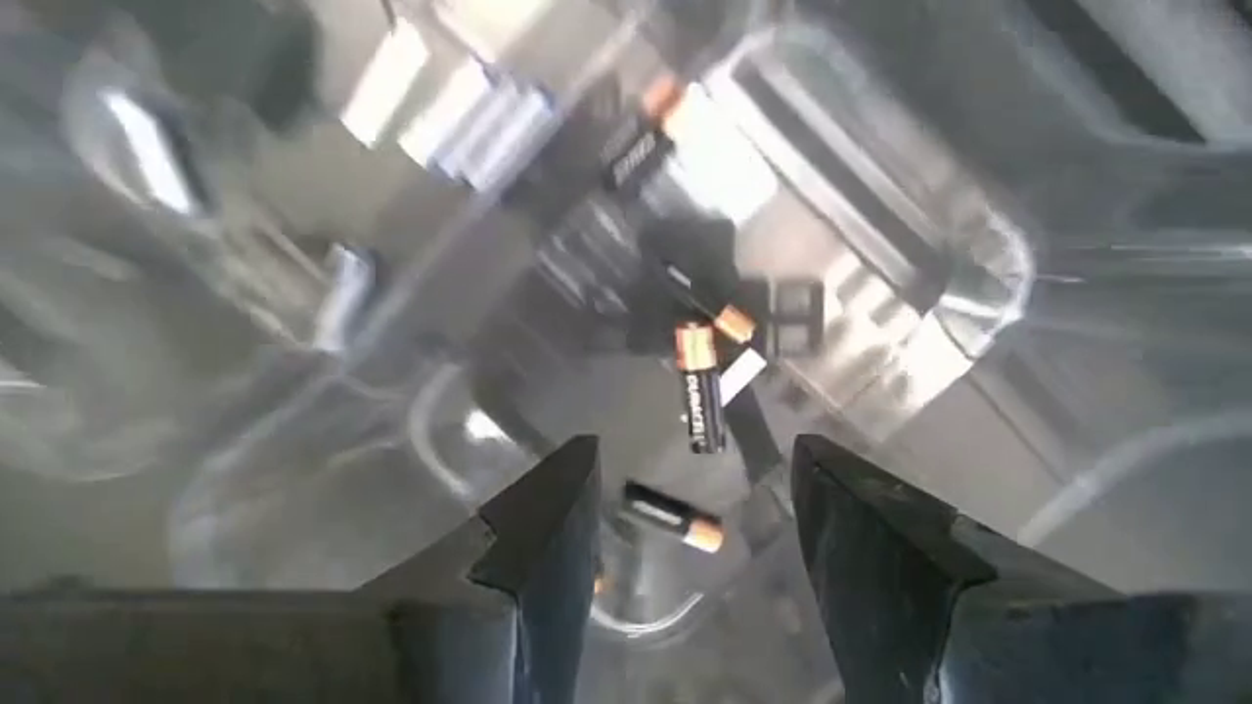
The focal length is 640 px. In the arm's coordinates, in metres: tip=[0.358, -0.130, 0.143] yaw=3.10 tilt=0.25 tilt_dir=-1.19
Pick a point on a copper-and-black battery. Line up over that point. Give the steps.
Copper-and-black battery: pixel (693, 333)
Going straight down, the gripper lands at: (693, 358)
Gap right in the picture ~ 0.000 m
Gap up in the picture ~ 0.009 m
Picture right, in the arm's axes = (cos(yaw), sin(yaw)) = (cos(3.10), sin(3.10)) = (-0.999, 0.042)
Picture up, in the arm's axes = (-sin(yaw), cos(yaw)) = (-0.042, -0.999)
Move = gap right * picture right + gap up * picture up = 0.000 * (-0.999, 0.042) + 0.009 * (-0.042, -0.999) = (0.000, -0.009) m
New position = tip + move = (0.358, -0.130) + (0.000, -0.009) = (0.358, -0.139) m
Length of the move = sqrt(0.000**2 + (-0.009)**2) = 0.009 m
Lined up to begin with (within 0.02 m)? 0.009 < 0.02, so yes
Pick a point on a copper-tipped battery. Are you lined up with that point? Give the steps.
Copper-tipped battery: pixel (658, 509)
Going straight down, the gripper lands at: (693, 358)
Gap right in the picture ~ -0.013 m
Gap up in the picture ~ -0.065 m
Picture right, in the arm's axes = (cos(yaw), sin(yaw)) = (cos(3.10), sin(3.10)) = (-0.999, 0.042)
Picture up, in the arm's axes = (-sin(yaw), cos(yaw)) = (-0.042, -0.999)
Move = gap right * picture right + gap up * picture up = -0.013 * (-0.999, 0.042) + (-0.065) * (-0.042, -0.999) = (0.016, 0.064) m
New position = tip + move = (0.358, -0.130) + (0.016, 0.064) = (0.374, -0.066) m
Length of the move = sqrt(0.016**2 + 0.064**2) = 0.066 m
Lined up (within 0.02 m)? 0.066 >= 0.02, so no
